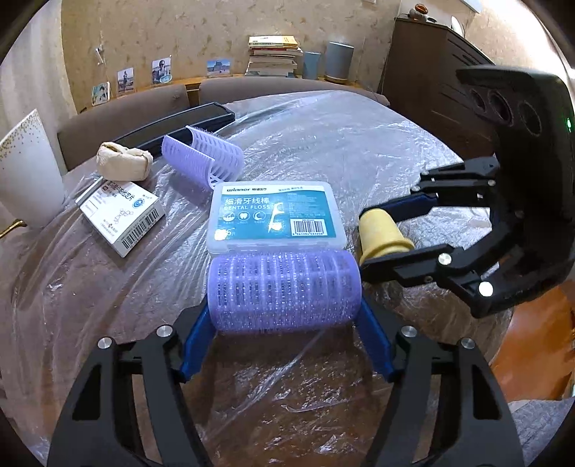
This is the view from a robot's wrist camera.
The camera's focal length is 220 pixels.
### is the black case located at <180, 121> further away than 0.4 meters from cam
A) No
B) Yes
A

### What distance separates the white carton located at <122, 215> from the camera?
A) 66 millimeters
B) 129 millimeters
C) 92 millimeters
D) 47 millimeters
B

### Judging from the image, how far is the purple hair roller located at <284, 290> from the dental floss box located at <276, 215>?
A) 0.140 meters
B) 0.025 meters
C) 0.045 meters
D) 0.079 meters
C

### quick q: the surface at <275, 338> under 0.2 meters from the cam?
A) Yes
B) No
A

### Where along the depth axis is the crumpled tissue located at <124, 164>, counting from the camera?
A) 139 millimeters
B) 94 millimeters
A

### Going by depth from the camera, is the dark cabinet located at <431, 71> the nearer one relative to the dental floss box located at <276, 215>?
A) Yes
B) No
B

